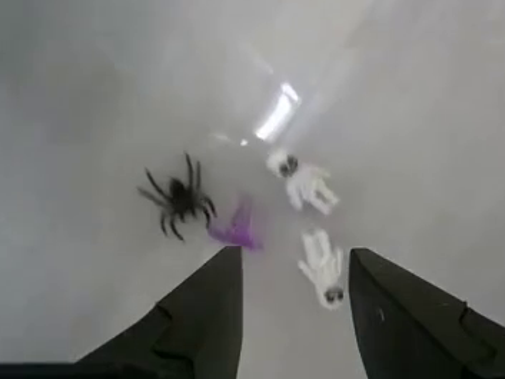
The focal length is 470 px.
The white skeleton at pixel (x=306, y=189): still ahead of the fingertips after they advance 43 millimetres in the direction they face?
Yes.
The white skeleton at pixel (x=306, y=189): left or right of the hand?
Right.
The black spider at pixel (x=186, y=199) is on the left or the right of the end effector?
Left.
How far away along the pointing direction is the black spider at pixel (x=186, y=199) from the gripper fingertips in mm?
Approx. 84 millimetres.
